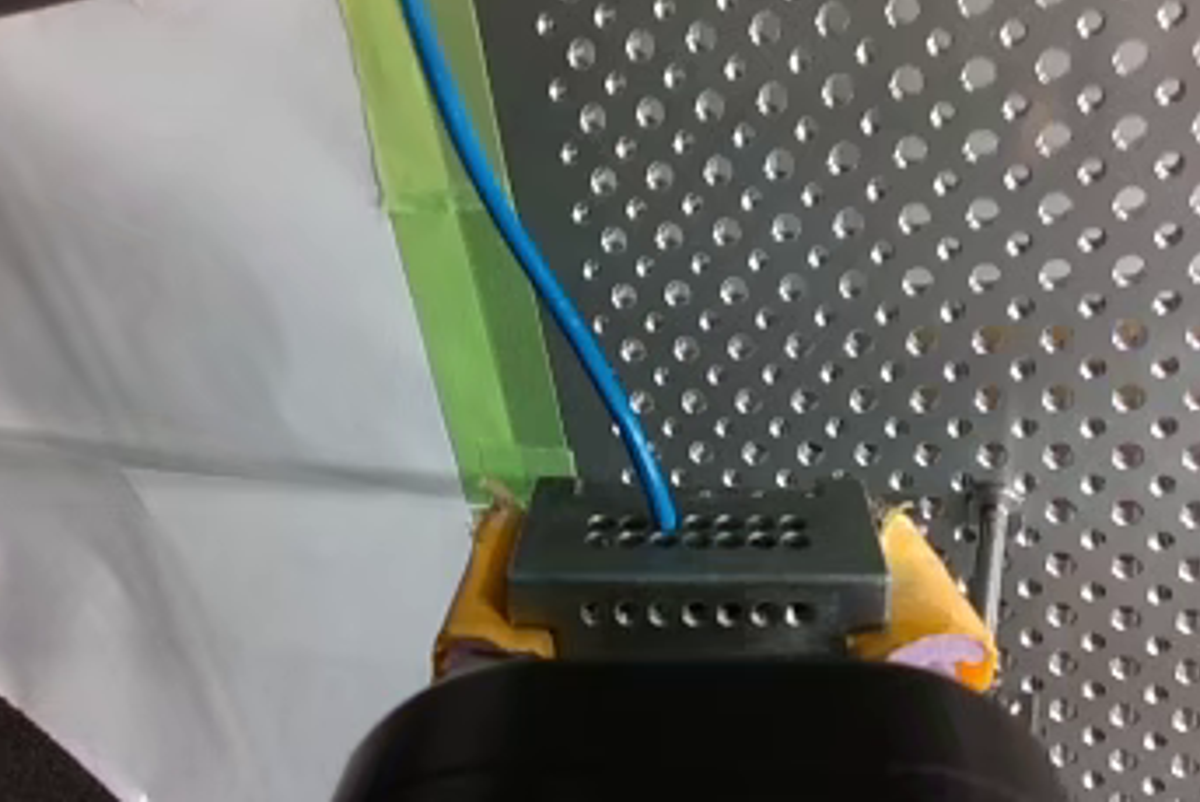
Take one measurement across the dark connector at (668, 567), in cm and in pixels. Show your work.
Real size: about 4.2 cm
Opposite edges: (509, 567), (883, 567)
Apparent size = 883 - 509 = 374 px
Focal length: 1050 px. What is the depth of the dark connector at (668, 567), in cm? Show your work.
Distance from the camera = focal length * real size / apparent size = 1050 * 4.2 / 374 = 11.8 cm
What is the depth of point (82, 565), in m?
0.541
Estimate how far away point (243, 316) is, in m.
0.427
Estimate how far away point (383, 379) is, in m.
0.413
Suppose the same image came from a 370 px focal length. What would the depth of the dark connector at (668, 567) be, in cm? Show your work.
Distance from the camera = focal length * real size / apparent size = 370 * 4.2 / 374 = 4.2 cm
